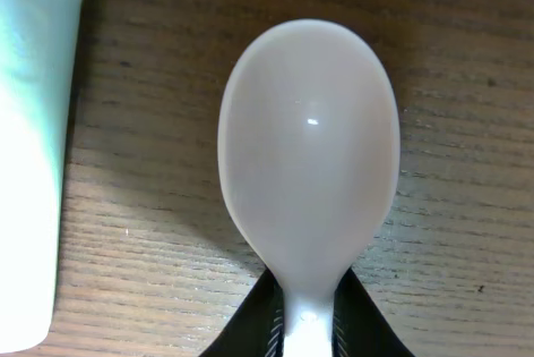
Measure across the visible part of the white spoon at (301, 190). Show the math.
True size ~ 3.5 cm
Endpoints: (223, 190), (394, 190)
Size in pixels = 394 - 223 = 171 px
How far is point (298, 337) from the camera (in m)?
0.090
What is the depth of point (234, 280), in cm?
9.6
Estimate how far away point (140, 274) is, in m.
0.094
